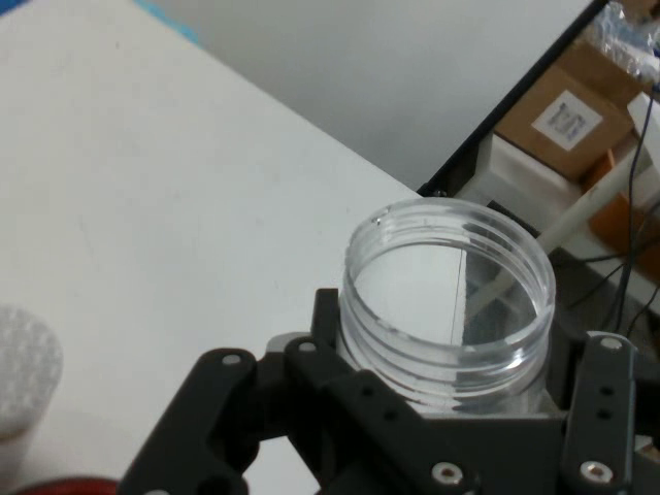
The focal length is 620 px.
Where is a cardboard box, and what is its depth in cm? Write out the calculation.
Location: (571, 116)
Opposite edges: (535, 157), (618, 68)
Apparent span = √((618 - 535)² + (157 - 68)²) = 122 px
Physical span ≈ 24.2 cm
Depth = focal length · physical span / apparent span = 620 · 24.2 / 122 = 123.0 cm
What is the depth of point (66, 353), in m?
0.463
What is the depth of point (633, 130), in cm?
137.0
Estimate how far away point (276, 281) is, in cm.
61.7
